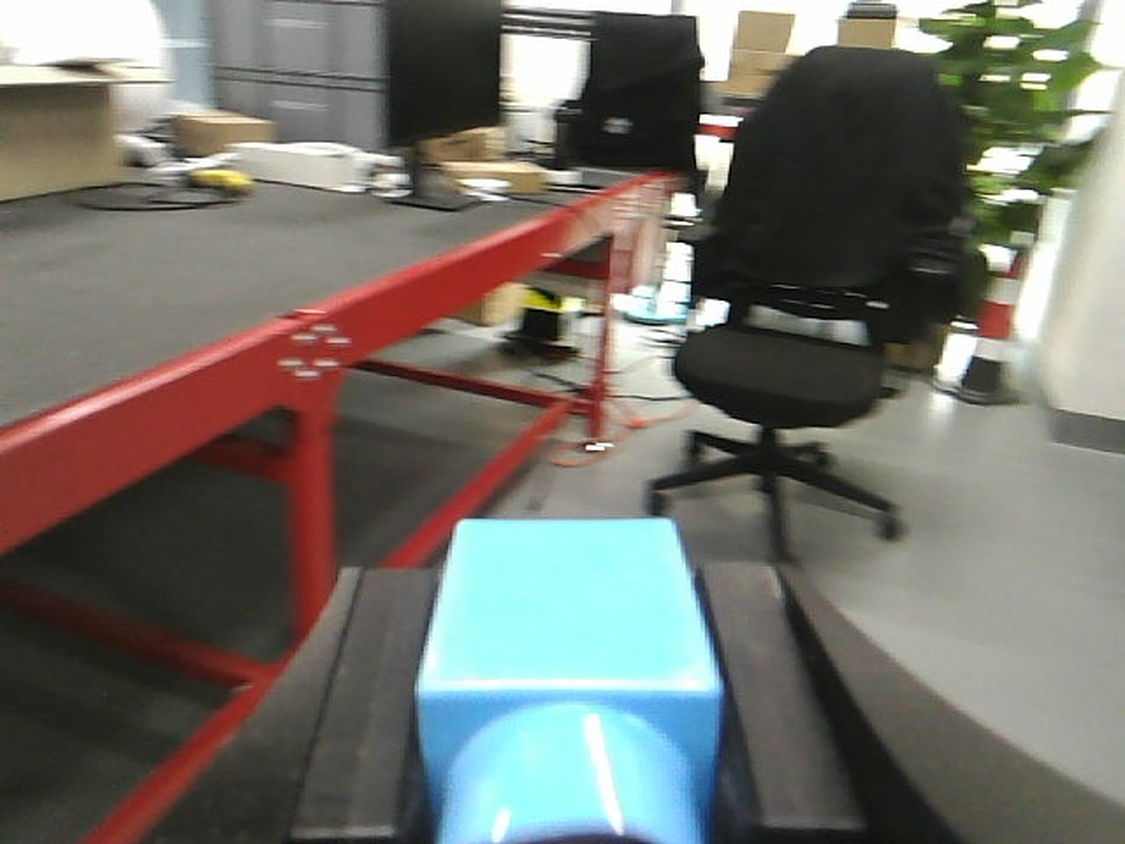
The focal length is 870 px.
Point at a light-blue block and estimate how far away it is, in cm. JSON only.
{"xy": [572, 686], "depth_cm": 8.2}
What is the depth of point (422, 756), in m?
0.08
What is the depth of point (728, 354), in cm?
205.7
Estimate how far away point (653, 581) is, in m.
0.10
